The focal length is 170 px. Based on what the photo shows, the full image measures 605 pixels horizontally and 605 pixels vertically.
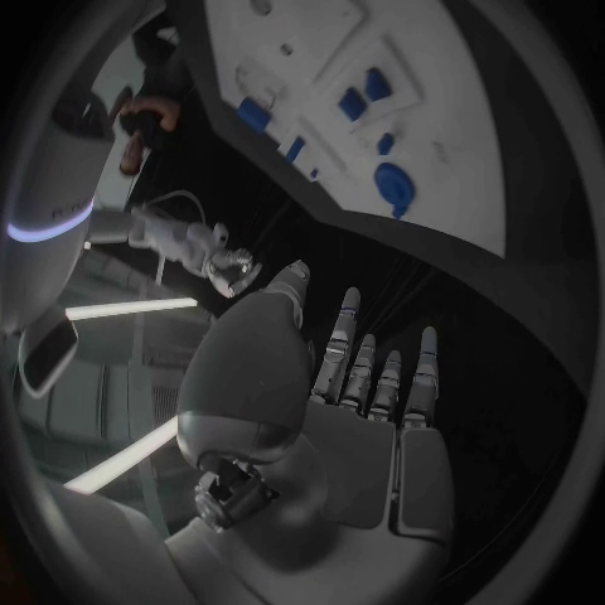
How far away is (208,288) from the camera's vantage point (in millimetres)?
1282

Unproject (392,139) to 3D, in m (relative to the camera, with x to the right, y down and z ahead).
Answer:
(0.088, -0.133, 0.127)

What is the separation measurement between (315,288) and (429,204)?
118.0 centimetres

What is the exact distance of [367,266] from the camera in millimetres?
1173

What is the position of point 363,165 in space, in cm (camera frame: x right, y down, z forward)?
(7.9, -14.9, 19.3)

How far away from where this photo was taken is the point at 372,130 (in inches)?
5.33

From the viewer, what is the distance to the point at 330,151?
0.681 feet

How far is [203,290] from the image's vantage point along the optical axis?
127.8cm

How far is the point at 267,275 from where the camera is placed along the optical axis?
1317 millimetres

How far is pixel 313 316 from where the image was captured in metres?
1.413

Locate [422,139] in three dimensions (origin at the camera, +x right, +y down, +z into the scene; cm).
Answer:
(10.3, -11.5, 10.0)

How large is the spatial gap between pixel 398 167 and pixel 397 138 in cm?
3.6

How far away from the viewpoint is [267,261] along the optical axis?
50.56 inches

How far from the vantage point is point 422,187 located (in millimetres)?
147
